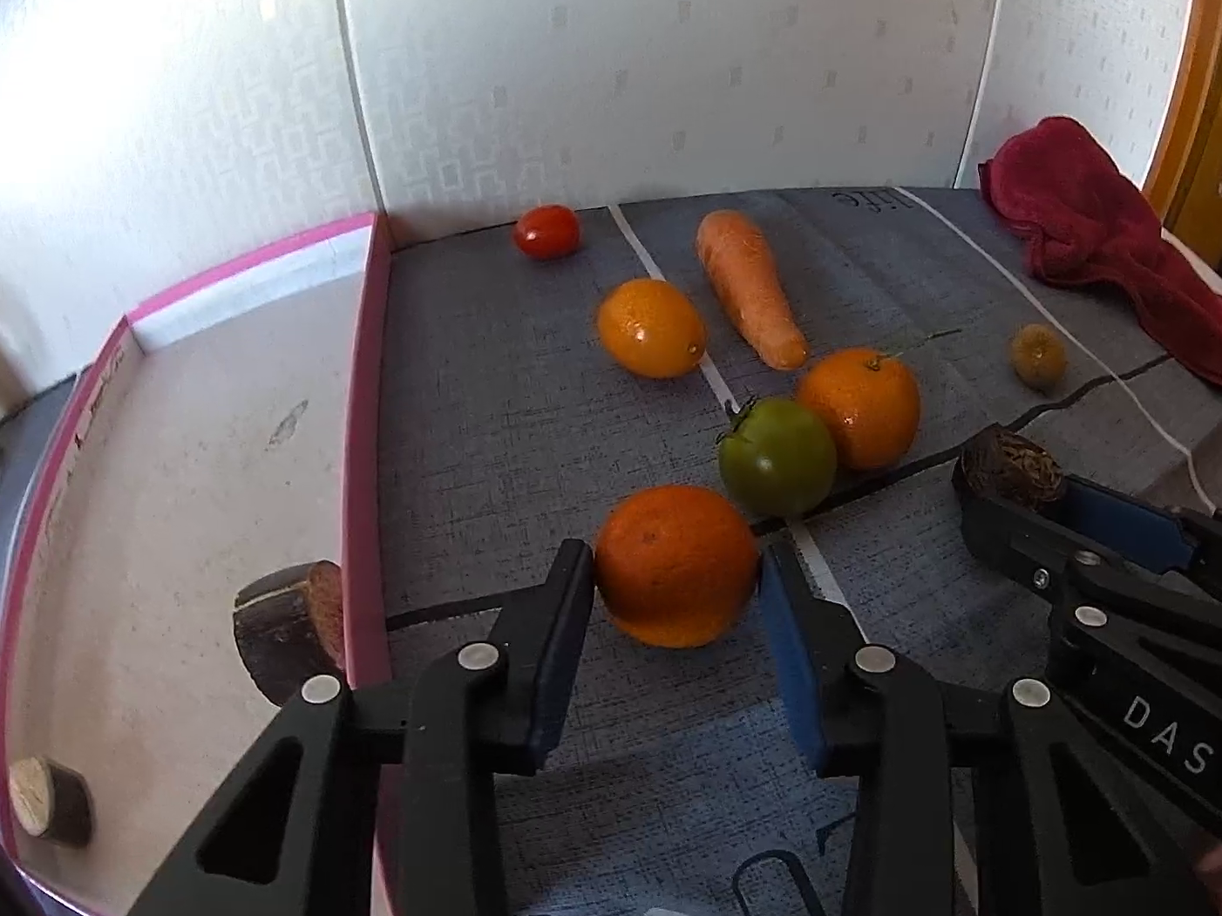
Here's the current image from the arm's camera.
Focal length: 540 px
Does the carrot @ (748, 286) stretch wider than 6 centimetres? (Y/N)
N
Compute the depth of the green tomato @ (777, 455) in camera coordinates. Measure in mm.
136 millimetres
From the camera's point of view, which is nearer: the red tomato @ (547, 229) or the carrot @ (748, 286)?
the carrot
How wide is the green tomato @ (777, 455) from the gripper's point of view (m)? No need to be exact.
0.03 metres
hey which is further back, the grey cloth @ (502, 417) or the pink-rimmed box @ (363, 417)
the grey cloth
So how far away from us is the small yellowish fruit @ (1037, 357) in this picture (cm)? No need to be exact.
18 centimetres
